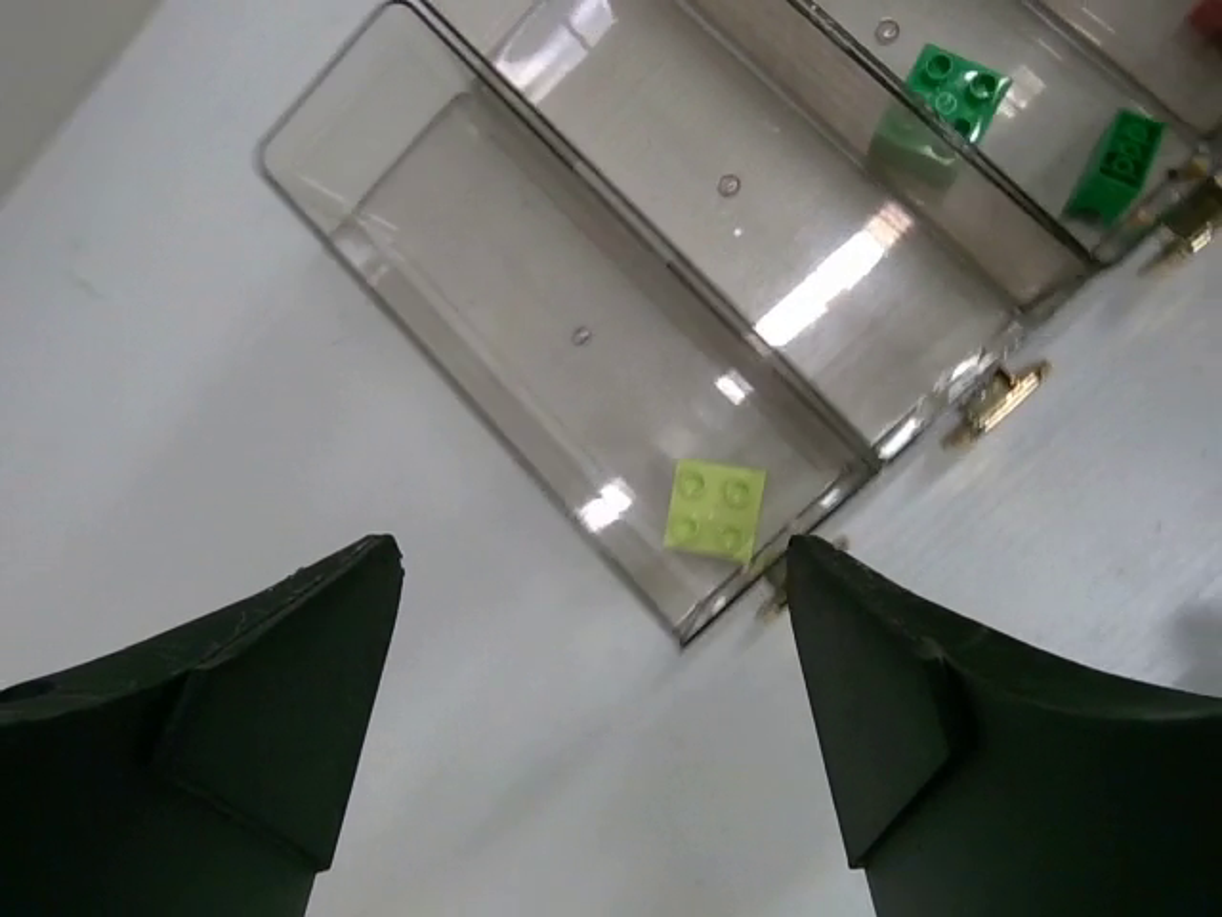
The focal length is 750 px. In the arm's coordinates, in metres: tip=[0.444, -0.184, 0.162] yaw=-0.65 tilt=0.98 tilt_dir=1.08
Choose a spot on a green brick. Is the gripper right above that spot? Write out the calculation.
Green brick: pixel (715, 497)
Where the gripper would land: (677, 537)
Gap right in the picture ≈ 0.013 m
Gap up in the picture ≈ 0.014 m
Picture right, in the arm's axes = (cos(yaw), sin(yaw)) = (cos(-0.65), sin(-0.65)) = (0.796, -0.605)
Picture up, in the arm's axes = (-sin(yaw), cos(yaw)) = (0.605, 0.796)
Move = gap right × picture right + gap up × picture up = 0.013 × (0.796, -0.605) + 0.014 × (0.605, 0.796) = (0.019, 0.003) m
Target = tip + move = (0.444, -0.184) + (0.019, 0.003) = (0.463, -0.181) m
Distance to move = √(0.019² + 0.003²) = 0.019 m
Lined up (within 0.02 m)? 0.019 < 0.02, so yes
